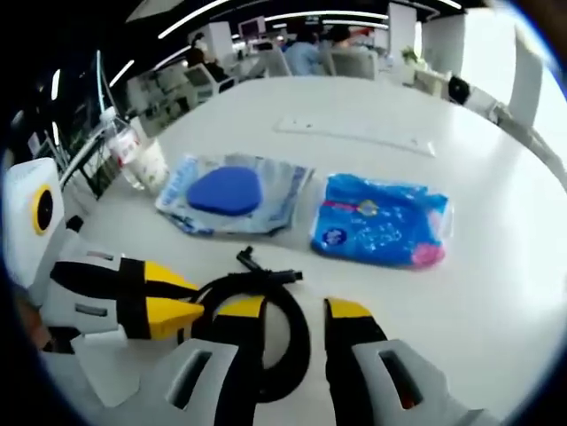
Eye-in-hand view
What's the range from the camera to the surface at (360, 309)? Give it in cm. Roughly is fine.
It's about 9 centimetres away.

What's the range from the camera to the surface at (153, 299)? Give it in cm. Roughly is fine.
It's about 9 centimetres away.

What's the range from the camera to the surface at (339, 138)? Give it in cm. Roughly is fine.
It's about 29 centimetres away.

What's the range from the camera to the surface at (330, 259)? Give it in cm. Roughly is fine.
It's about 16 centimetres away.

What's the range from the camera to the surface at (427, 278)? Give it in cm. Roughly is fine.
It's about 14 centimetres away.

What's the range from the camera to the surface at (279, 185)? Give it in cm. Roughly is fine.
It's about 21 centimetres away.

